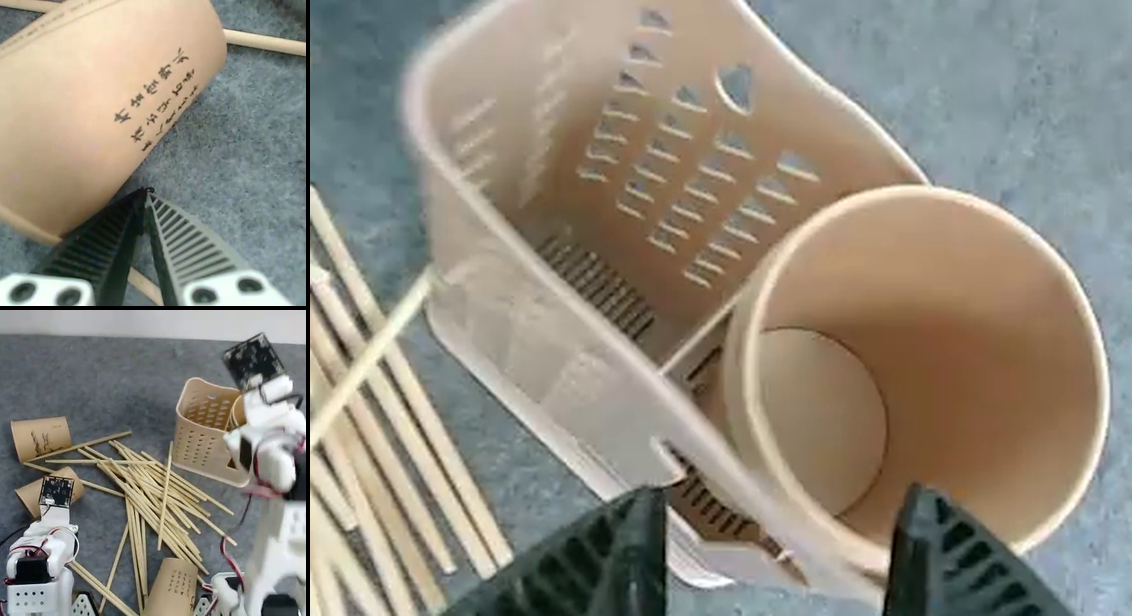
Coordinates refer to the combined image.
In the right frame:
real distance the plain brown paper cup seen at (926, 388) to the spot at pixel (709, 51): 10.3 centimeters.
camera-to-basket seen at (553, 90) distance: 25.1 centimeters.
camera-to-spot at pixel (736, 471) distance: 18.8 centimeters.
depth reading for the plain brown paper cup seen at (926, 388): 26.0 centimeters.
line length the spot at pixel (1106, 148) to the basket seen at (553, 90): 27.3 centimeters.
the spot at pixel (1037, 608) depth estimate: 10.1 centimeters.
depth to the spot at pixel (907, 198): 19.5 centimeters.
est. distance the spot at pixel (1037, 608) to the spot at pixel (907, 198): 10.7 centimeters.
